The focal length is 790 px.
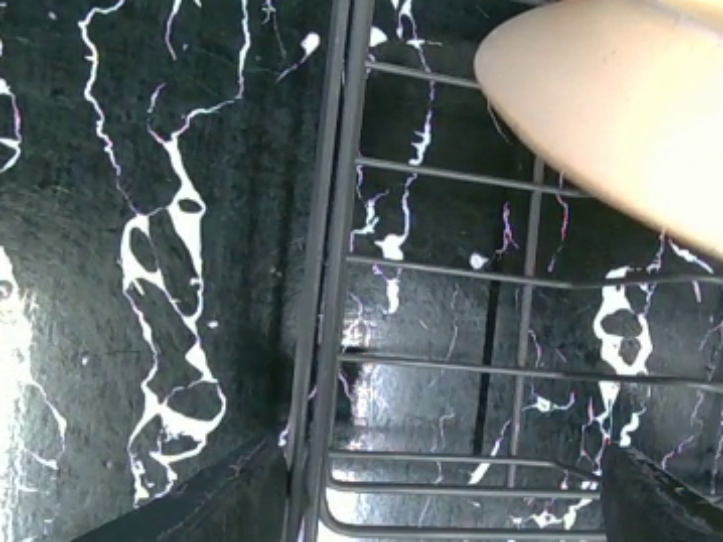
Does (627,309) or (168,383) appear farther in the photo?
(627,309)

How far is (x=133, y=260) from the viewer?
9.97 inches

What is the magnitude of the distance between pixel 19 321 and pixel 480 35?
17.5cm

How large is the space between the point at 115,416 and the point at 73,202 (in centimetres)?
6.6

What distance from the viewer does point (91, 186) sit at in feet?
0.83

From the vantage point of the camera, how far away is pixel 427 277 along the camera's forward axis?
272 mm

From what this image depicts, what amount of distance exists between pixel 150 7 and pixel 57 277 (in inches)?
3.41

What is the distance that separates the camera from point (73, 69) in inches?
9.93

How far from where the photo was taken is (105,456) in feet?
0.82

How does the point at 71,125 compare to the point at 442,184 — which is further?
the point at 442,184

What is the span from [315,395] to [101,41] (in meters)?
0.13

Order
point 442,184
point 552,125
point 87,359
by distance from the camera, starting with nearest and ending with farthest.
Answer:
1. point 552,125
2. point 87,359
3. point 442,184

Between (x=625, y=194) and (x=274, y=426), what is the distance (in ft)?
0.52

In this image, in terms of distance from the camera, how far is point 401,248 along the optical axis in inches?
10.62

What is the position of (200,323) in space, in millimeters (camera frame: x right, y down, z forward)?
(-50, 17, 256)

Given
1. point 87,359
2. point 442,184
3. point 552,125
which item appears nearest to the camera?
point 552,125

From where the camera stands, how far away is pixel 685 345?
0.29 m

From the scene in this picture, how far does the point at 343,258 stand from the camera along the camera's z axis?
0.26m

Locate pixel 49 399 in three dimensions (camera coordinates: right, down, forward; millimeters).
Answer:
(-94, 40, 247)

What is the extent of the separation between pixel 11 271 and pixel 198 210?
2.24 inches

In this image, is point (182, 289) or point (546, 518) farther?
point (546, 518)

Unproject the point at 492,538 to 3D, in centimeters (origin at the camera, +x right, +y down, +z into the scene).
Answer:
(4.6, 9.6, 26.9)

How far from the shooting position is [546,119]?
15.4cm
